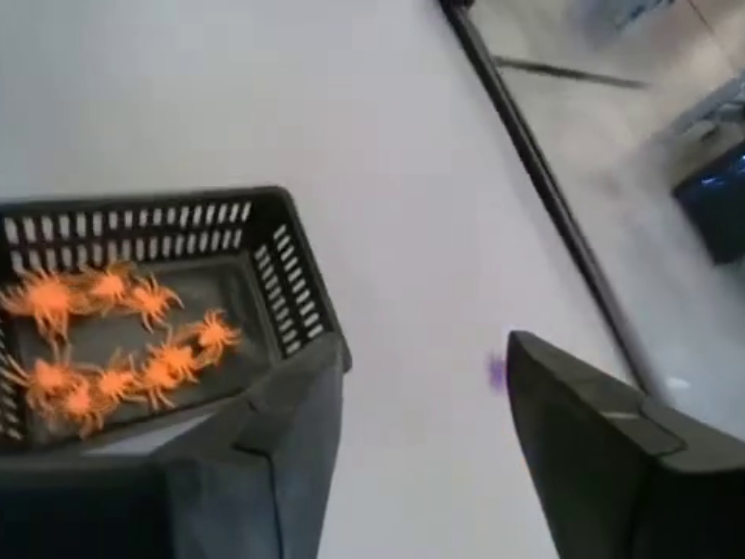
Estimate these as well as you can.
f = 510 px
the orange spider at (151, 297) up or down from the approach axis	down
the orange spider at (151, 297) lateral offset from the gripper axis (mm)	left 129
